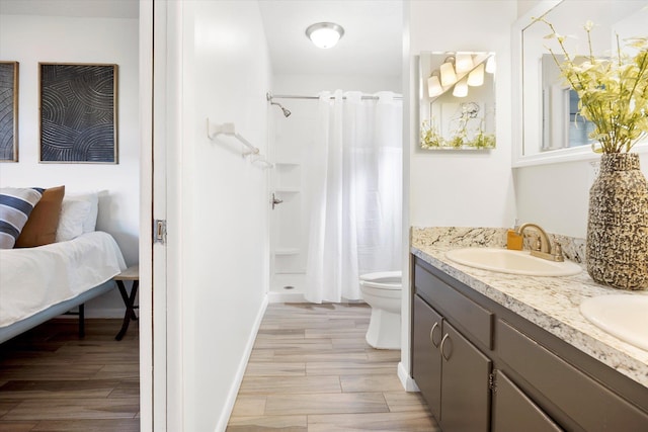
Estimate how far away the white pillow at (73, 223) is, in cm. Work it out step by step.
Endpoints: (76, 199), (67, 240)
Real span ~ 29.6 cm
Span in the image = sqrt((76 - 67)**2 + (240 - 199)**2) = 42 px
Focal length ~ 330 px
Distance from the camera = focal length * real span / span in the image = 330 * 29.6 / 42 = 232.6 cm
